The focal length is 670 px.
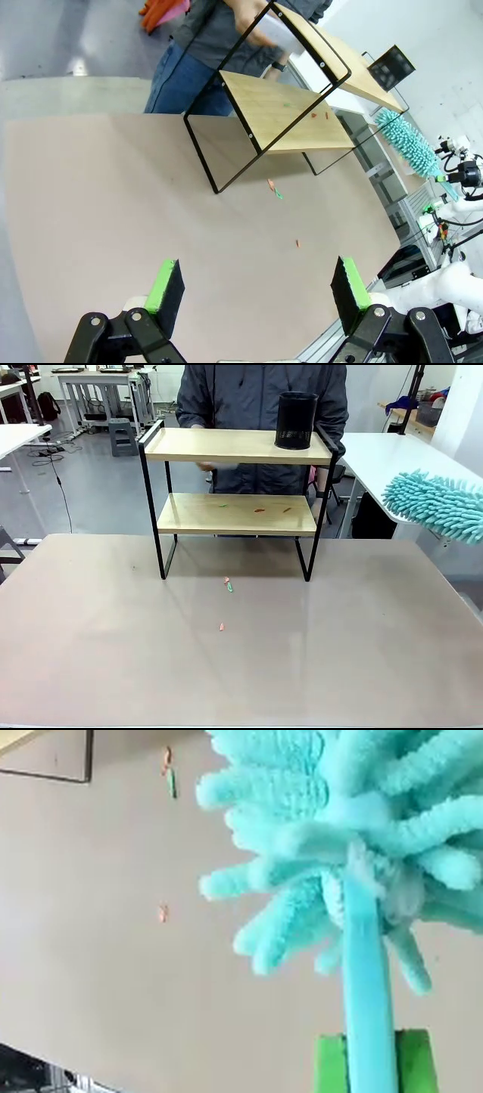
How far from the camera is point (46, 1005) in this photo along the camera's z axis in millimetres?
1239

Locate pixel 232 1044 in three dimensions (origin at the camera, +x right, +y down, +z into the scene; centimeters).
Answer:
(-1.3, 15.3, 76.2)

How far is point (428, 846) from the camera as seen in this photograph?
5.11 inches

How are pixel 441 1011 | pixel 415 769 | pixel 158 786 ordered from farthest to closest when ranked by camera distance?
pixel 158 786, pixel 441 1011, pixel 415 769

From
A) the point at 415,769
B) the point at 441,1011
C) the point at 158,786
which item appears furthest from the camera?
the point at 158,786

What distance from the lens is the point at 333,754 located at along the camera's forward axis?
13.2 centimetres

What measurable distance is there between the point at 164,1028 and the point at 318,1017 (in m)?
0.309

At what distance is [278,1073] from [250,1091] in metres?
0.060

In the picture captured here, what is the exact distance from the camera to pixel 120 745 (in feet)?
3.253

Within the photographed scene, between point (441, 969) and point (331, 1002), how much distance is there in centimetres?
13.5

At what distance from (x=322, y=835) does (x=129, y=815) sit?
2.835 feet

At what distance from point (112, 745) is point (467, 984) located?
71.1 cm

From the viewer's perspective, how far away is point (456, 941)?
51.2 centimetres

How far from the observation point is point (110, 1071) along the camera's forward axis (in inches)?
40.29

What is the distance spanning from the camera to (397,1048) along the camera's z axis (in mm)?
131

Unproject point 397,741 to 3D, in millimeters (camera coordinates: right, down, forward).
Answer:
(31, -35, 132)

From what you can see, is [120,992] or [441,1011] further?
[120,992]

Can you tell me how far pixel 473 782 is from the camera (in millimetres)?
135

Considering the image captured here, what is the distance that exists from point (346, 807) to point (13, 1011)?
135.7 cm

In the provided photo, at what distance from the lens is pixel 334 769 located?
0.432 feet

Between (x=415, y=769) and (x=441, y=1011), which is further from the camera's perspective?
(x=441, y=1011)

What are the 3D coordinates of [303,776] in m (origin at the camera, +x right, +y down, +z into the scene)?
(0.013, -0.029, 0.141)
